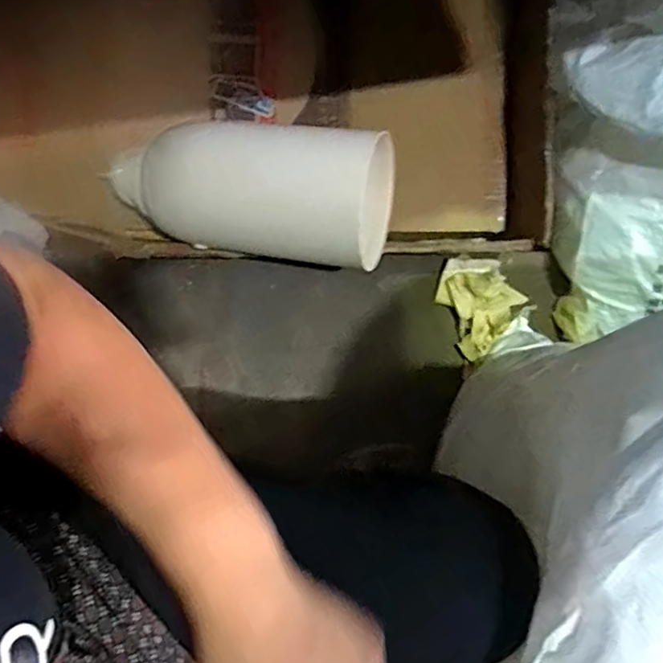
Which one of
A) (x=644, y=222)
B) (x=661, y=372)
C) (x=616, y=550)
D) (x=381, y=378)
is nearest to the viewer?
(x=616, y=550)

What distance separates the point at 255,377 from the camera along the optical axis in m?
0.86

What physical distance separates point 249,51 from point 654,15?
0.53 meters

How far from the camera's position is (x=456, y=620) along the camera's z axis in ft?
1.20

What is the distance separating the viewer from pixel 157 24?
31.12 inches

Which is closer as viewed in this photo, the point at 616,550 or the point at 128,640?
the point at 616,550

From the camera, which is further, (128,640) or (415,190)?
(415,190)

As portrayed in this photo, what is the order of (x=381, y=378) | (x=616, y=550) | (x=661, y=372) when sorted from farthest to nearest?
(x=381, y=378) > (x=661, y=372) > (x=616, y=550)

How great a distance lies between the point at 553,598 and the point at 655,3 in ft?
2.46

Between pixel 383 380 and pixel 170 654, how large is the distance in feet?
1.74

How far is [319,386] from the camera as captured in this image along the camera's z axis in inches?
33.50

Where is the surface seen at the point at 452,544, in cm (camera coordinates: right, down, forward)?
(7.6, 13.4, 37.4)

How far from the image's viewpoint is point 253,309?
88.3 centimetres

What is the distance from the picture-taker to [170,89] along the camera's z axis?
835 mm

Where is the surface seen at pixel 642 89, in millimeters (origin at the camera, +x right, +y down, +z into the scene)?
(345, -268, 659)

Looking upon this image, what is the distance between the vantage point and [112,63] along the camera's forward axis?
80.5 cm

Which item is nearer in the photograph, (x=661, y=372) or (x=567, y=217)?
(x=661, y=372)

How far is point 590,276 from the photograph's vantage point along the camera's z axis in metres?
0.80

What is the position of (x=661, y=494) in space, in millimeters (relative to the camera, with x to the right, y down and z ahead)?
(149, 74, 268)

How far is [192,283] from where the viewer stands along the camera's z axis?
34.51 inches

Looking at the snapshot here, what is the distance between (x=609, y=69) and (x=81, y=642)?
0.74 meters

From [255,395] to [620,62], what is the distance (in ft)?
2.01

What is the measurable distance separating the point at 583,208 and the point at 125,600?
2.338 ft
